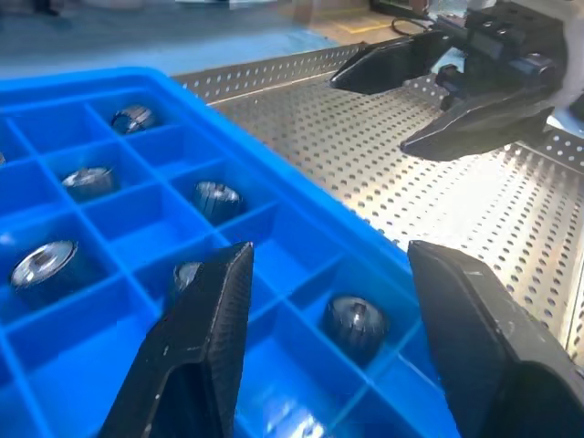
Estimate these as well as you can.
Please report the distance between the lens and point (65,318).
[1] 81 millimetres
[2] 344 millimetres
[3] 167 millimetres
[4] 707 millimetres
3
Please report the distance between the lens and point (261,69).
[1] 476 millimetres
[2] 708 millimetres
1
Please report the distance between the lens and point (371,245).
[1] 379 millimetres
[2] 202 millimetres
[3] 107 millimetres
[4] 57 millimetres
2
Please report the distance between the lens and point (454,261).
[1] 41 millimetres
[2] 81 millimetres
2
Please report the distance between the lens and point (515,109).
[1] 176 millimetres
[2] 309 millimetres
1
